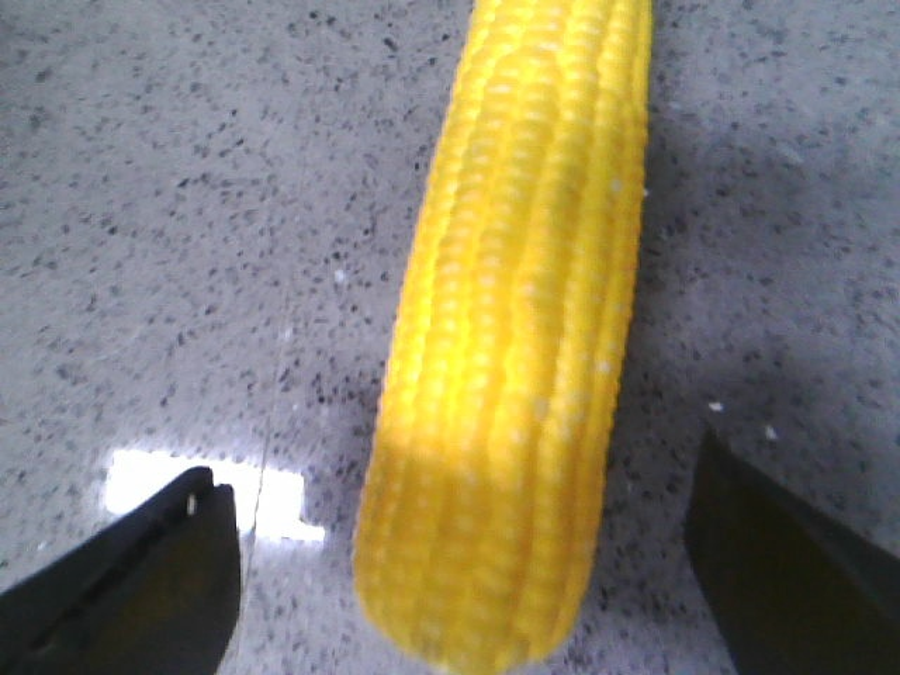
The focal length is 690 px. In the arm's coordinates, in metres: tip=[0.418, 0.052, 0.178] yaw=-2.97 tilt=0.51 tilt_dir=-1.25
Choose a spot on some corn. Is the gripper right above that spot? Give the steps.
Corn: at (521, 353)
Where the gripper would land: (468, 502)
Offset right in the image ≈ 0.011 m
Offset up in the image ≈ 0.028 m
Image right, in the arm's axes = (cos(yaw), sin(yaw)) = (cos(-2.97), sin(-2.97)) = (-0.985, -0.171)
Image up, in the arm's axes = (-sin(yaw), cos(yaw)) = (0.171, -0.985)
Move = offset right · image right + offset up · image up = 0.011 · (-0.985, -0.171) + 0.028 · (0.171, -0.985) = (-0.006, -0.029) m
New position = tip + move = (0.418, 0.052) + (-0.006, -0.029) = (0.412, 0.023) m
Length of the move = √((-0.006)² + (-0.029)²) = 0.030 m
Lined up (within 0.02 m)? 0.030 ≥ 0.02, so no
